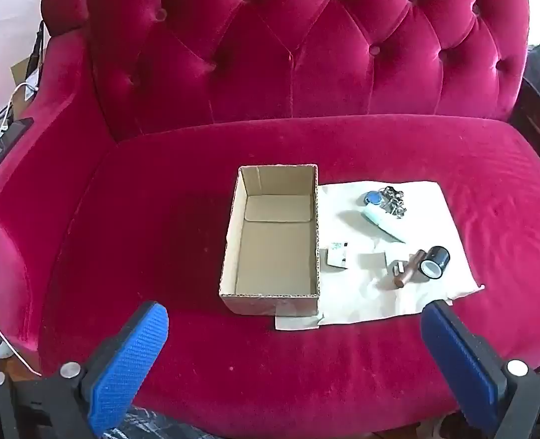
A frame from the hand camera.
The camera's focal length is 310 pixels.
[request] Roughly how much farther back than the black tape roll at column 435, row 260 is the point at column 260, row 127? It may not be in the frame, in which case answer 'absent'.
[reply] By about 0.264 meters.
[request] Are the camera and the pale tube more than 0.8 meters apart? Reply YES or NO. It may not be in the frame, in which case answer 'absent'.
[reply] NO
[request] Find the brown stick and give the pixel. It may not be in the frame, in which case answer 'absent'.
[reply] column 407, row 276
[request] please estimate depth for the point at column 525, row 227
[reply] About 0.432 meters.
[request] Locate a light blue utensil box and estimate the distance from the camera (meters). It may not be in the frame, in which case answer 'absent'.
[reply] absent
